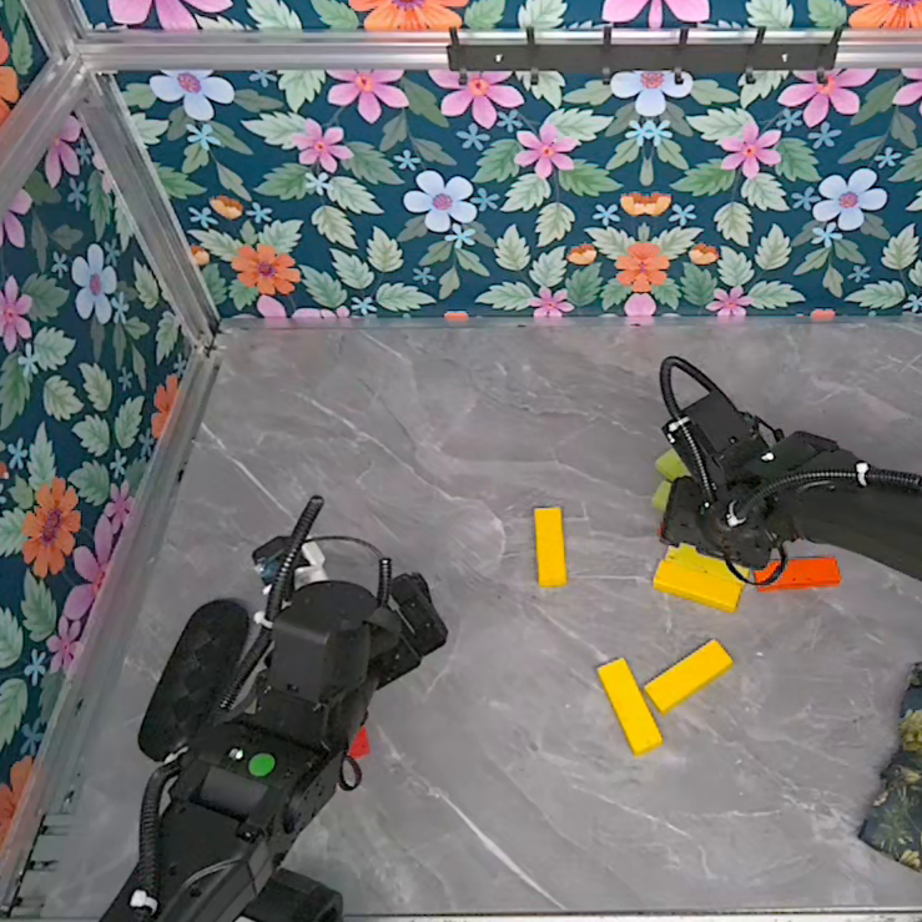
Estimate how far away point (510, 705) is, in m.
0.90
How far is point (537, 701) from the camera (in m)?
0.91
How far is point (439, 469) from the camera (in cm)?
108.3
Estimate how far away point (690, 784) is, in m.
0.86
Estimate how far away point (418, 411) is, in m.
1.14
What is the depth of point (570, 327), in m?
1.25
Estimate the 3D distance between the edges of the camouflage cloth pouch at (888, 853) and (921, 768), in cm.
7.8
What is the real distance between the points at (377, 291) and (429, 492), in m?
0.32
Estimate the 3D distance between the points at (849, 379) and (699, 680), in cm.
46.1
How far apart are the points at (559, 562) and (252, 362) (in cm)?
51.2
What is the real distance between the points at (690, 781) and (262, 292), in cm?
82.8
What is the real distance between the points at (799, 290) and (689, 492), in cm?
46.0
